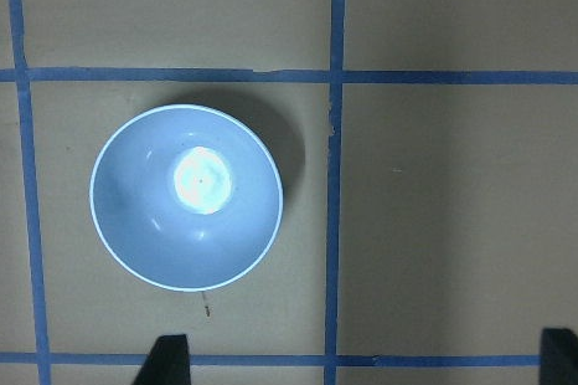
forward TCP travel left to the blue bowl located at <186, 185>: 29.3 centimetres
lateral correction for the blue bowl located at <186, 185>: Left
